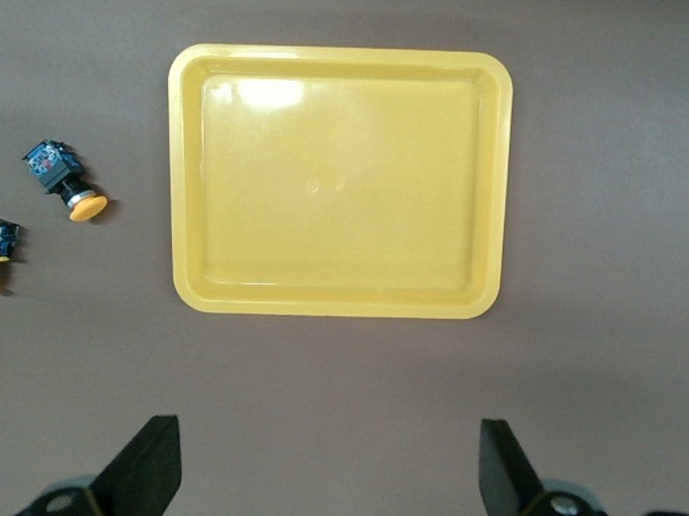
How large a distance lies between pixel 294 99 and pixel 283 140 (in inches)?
1.69

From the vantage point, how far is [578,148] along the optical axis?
0.518 m

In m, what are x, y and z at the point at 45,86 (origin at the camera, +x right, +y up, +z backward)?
(-0.305, 0.175, -0.528)

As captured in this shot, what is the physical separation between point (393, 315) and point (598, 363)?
239mm

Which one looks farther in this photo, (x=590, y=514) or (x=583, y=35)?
(x=583, y=35)

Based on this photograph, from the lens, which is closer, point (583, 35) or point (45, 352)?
point (583, 35)

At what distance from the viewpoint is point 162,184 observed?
1.777ft

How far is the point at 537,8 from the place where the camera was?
0.496 metres

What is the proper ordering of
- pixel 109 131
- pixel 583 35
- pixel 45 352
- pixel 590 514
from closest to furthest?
1. pixel 590 514
2. pixel 583 35
3. pixel 109 131
4. pixel 45 352

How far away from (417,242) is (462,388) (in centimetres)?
17.1

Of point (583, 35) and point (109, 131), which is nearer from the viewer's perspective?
point (583, 35)

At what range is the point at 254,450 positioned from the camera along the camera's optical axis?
23.16 inches

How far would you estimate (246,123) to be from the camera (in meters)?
0.527

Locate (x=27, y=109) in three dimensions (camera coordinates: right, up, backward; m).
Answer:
(-0.326, 0.153, -0.532)

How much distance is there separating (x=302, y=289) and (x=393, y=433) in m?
0.194

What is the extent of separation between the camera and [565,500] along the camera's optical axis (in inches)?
4.08

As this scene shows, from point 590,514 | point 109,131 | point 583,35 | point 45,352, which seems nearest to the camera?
point 590,514

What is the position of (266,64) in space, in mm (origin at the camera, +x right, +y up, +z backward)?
(-76, 191, -501)

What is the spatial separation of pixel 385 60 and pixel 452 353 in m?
0.316

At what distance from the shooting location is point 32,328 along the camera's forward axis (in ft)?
1.882

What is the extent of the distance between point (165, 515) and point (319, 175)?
431mm

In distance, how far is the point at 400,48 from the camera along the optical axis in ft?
1.666

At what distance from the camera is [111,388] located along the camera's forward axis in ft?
1.911
